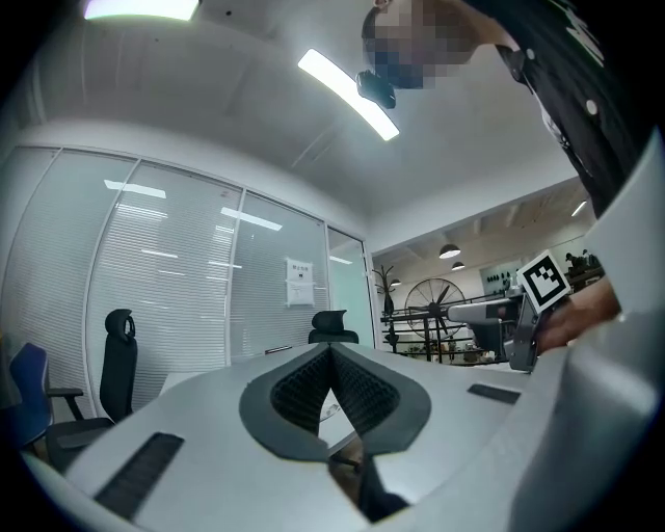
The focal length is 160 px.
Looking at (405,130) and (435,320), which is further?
(405,130)

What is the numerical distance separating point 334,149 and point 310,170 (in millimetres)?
537

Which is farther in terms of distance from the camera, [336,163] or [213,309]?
[336,163]

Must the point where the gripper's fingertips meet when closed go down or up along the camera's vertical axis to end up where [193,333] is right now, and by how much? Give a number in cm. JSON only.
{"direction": "down", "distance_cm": 42.1}

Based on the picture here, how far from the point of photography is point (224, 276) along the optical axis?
3.560 feet

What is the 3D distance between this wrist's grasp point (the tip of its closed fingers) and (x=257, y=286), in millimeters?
1302

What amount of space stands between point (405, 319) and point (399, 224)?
1521 mm

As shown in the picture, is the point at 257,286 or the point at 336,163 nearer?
the point at 257,286

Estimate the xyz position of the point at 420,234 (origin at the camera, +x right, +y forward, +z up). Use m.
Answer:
(1.386, 2.163, 0.452)

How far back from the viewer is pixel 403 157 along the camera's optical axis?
2.226 m

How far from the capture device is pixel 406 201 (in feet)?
8.020

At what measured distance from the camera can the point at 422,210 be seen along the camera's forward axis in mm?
2216

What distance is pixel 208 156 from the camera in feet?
3.736

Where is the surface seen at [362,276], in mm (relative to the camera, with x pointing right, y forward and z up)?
(529, 2470, -208)

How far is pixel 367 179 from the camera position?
2.758 m

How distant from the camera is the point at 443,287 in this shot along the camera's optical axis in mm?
1700

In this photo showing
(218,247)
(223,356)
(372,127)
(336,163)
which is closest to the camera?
(223,356)

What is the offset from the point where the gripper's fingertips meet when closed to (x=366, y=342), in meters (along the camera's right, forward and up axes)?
(0.535, 2.004, -1.095)

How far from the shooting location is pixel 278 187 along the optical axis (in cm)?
169.0

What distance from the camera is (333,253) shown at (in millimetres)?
2096

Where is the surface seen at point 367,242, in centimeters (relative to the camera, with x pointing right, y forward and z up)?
(69.2, 277.2, 38.8)

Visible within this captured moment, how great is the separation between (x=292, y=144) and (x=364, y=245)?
202.6 cm

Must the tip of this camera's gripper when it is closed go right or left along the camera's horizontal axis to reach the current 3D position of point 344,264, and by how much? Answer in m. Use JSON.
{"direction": "right", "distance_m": 0.212}

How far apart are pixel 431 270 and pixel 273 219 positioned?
422.6cm

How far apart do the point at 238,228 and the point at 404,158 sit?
9.064 feet

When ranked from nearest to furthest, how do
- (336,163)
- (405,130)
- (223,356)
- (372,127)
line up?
(223,356)
(372,127)
(405,130)
(336,163)

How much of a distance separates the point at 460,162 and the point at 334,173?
217.1 centimetres
